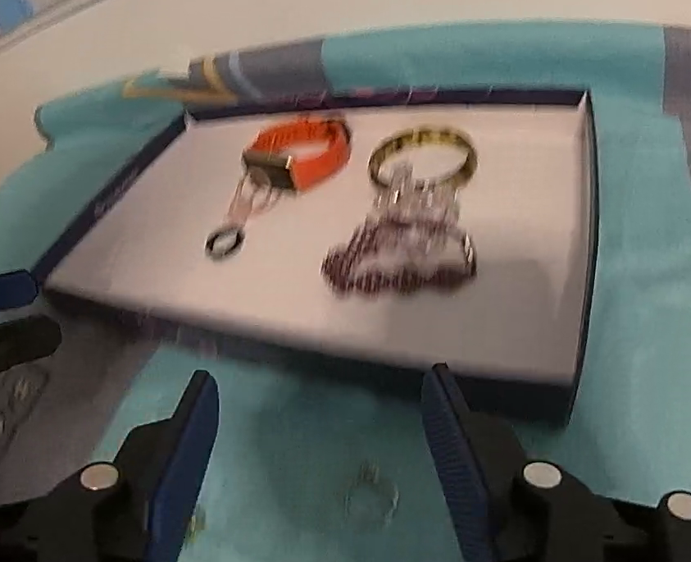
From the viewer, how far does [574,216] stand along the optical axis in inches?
8.78

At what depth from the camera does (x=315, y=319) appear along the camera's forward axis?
0.22 meters

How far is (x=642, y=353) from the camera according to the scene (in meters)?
0.17

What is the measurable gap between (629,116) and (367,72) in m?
0.19

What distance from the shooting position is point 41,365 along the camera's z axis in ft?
0.83

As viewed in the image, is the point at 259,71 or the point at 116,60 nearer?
the point at 259,71

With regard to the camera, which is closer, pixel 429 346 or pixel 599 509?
pixel 599 509

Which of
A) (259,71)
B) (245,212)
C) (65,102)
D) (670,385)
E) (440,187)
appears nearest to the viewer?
(670,385)

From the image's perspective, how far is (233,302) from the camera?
0.24 meters

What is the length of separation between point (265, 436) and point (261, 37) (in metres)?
0.34

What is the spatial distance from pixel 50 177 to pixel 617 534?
0.54 metres

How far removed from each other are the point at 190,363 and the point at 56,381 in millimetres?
89

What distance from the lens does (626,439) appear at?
147 mm

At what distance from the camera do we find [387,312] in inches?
8.47

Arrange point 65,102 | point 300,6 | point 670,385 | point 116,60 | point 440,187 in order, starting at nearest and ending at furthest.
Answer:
point 670,385
point 440,187
point 300,6
point 116,60
point 65,102

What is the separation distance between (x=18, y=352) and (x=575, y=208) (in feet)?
0.84

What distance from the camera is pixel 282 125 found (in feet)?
1.07

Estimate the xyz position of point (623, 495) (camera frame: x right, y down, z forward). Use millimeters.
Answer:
(90, 70, 134)

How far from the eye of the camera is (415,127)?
0.968ft

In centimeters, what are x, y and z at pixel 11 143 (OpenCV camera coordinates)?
(-55.1, -22.3, 67.4)

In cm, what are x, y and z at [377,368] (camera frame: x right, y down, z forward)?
(1.1, 3.0, 16.9)

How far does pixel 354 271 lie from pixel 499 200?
83 mm

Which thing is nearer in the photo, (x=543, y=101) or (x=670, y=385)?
(x=670, y=385)
